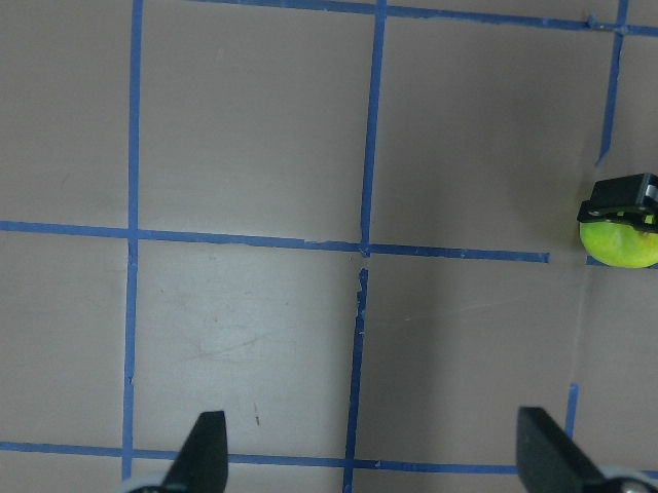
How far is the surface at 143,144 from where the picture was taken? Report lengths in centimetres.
48.3 cm.
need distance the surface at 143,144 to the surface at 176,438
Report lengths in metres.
0.314 m.
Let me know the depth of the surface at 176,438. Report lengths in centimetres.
51.7 cm.
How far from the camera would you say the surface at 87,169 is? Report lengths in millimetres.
485 mm.
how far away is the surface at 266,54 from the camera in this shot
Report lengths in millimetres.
477 mm.
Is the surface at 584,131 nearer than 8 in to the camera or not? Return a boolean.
False
